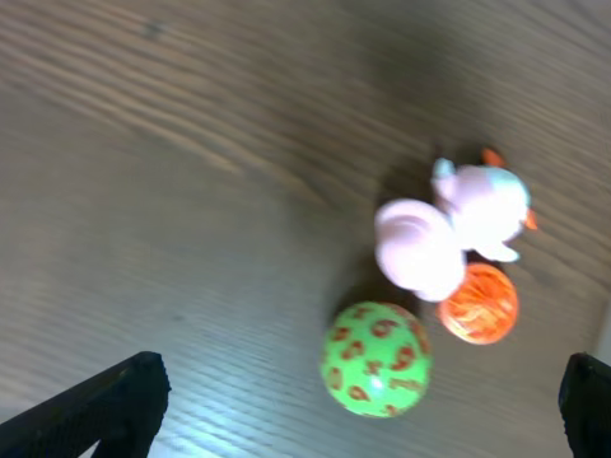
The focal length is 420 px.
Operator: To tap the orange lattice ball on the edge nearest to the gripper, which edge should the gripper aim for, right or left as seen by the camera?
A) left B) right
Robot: A)
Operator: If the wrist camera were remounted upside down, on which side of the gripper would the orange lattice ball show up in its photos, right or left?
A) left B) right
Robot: A)
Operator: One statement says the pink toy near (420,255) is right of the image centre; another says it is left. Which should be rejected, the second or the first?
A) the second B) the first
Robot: A)
